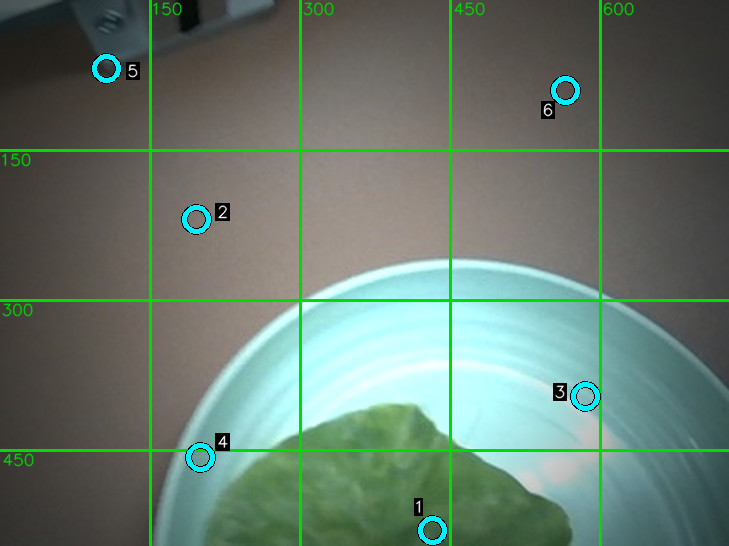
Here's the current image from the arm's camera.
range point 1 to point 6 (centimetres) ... 20
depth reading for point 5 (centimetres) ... 33
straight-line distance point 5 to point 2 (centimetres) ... 8
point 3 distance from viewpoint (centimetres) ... 28
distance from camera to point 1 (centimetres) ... 24
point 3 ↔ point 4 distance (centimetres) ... 13
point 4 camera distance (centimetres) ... 24
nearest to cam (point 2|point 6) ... point 2
